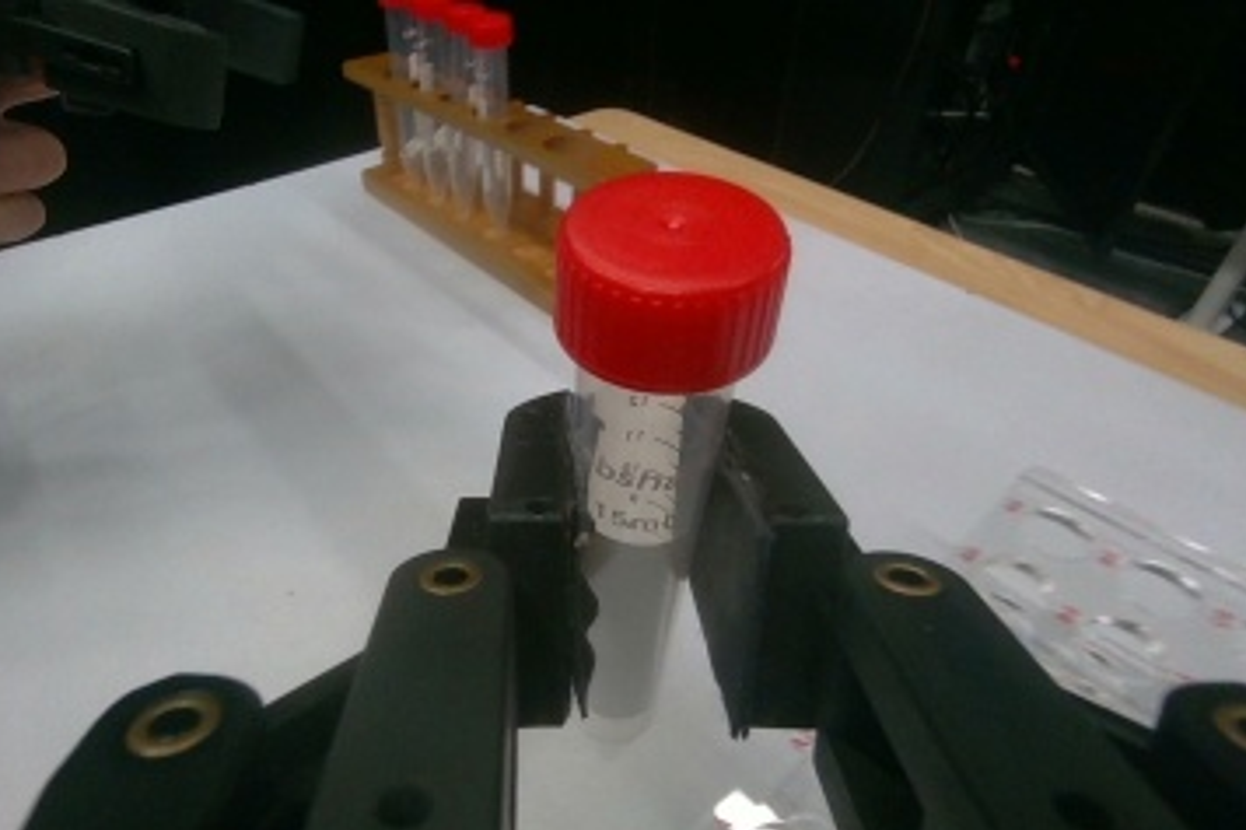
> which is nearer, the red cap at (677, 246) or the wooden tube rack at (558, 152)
The red cap sits closer.
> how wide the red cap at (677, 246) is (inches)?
0.7 inches wide.
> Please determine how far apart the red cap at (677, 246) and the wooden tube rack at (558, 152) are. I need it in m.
About 0.333 metres.
